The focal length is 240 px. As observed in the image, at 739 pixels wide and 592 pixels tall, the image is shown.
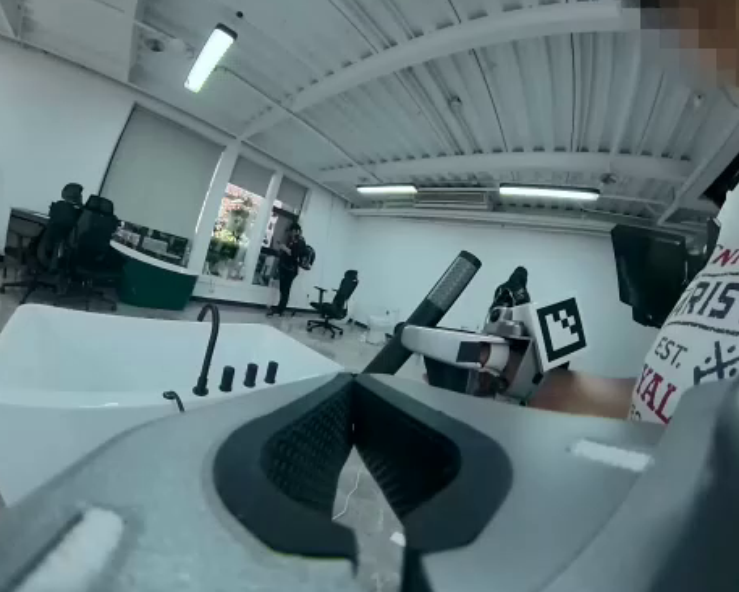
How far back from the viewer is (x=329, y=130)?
276.2cm

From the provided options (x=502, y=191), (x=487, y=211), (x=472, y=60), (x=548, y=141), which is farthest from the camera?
(x=487, y=211)

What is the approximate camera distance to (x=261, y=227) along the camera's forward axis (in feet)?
12.882

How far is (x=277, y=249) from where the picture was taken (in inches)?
170.37

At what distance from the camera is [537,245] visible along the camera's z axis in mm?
3428

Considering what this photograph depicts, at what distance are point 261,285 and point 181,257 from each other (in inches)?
58.14

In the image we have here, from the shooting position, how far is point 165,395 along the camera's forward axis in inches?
22.30

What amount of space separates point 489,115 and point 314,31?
5.766 feet

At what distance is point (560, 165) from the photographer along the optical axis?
2.041 m

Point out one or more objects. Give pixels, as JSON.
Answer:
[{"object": "tub", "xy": [70, 367]}]

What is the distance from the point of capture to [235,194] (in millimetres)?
3442

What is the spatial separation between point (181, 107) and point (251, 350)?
11.499 ft

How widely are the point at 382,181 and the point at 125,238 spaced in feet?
13.746

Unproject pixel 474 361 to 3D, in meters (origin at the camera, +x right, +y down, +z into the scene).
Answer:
(0.104, 0.067, 0.236)

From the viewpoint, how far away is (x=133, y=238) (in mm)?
2524

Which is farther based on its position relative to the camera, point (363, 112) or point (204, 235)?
point (204, 235)

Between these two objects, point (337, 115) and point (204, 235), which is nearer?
point (337, 115)

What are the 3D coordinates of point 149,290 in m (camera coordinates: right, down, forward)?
(-2.624, 0.026, 2.288)
